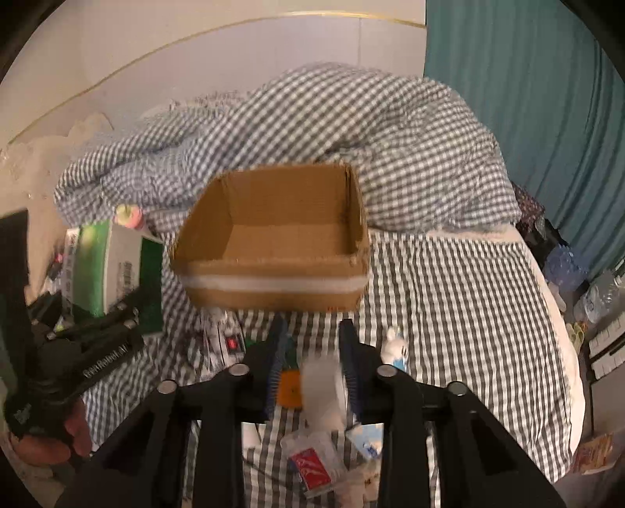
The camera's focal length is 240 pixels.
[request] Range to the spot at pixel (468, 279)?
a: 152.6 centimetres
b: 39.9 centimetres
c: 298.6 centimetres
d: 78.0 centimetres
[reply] b
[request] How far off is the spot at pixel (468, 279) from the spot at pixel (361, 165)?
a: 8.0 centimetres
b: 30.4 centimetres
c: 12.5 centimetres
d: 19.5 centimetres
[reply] b
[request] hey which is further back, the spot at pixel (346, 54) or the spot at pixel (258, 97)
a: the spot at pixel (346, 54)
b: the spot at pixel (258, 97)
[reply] a
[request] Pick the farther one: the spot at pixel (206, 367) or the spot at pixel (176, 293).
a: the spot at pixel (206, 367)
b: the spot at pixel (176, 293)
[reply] b
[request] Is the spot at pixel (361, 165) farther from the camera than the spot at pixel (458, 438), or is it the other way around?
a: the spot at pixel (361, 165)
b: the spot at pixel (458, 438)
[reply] a
